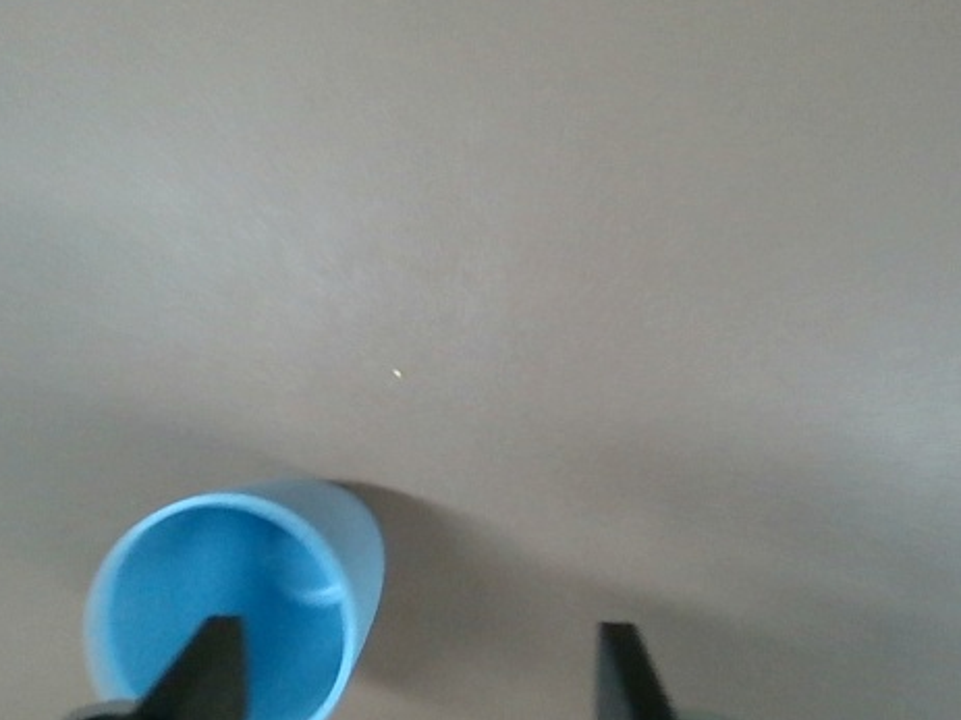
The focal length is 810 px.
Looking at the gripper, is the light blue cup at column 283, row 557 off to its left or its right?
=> Left
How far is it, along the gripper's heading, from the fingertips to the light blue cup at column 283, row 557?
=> 16.3 centimeters
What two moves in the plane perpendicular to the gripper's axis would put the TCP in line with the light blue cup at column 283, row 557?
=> 6.7 centimeters to the left, 2.5 centimeters down
